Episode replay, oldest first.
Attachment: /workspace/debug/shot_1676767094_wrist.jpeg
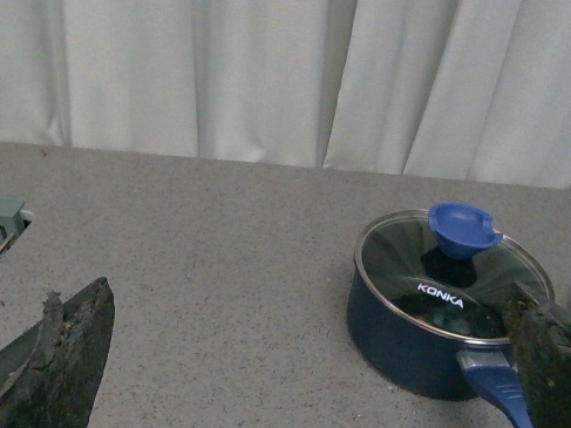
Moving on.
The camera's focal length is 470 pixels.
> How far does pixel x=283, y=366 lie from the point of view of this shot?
It's 41.8 centimeters away.
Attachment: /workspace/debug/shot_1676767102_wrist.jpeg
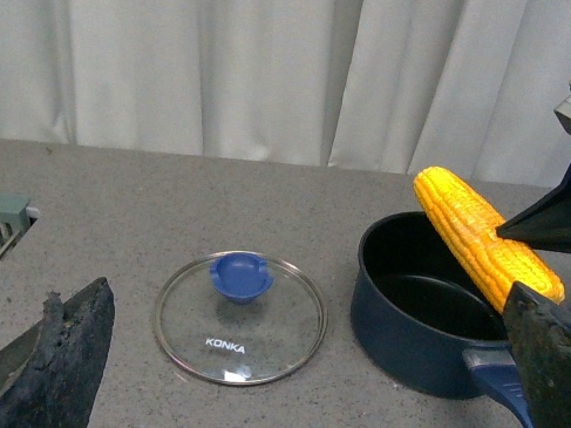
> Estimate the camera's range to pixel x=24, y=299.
Estimated at 45.7 centimeters.
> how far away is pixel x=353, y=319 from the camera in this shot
It's about 46.0 centimeters away.
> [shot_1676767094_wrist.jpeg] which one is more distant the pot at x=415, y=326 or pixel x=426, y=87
Pixel x=426, y=87 is further.
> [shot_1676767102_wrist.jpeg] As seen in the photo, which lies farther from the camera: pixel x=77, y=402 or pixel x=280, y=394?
Pixel x=280, y=394, by depth.
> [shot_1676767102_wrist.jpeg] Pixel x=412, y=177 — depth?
I'd estimate 73.6 centimeters.
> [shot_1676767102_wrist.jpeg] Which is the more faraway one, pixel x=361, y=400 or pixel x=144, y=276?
Probably pixel x=144, y=276.
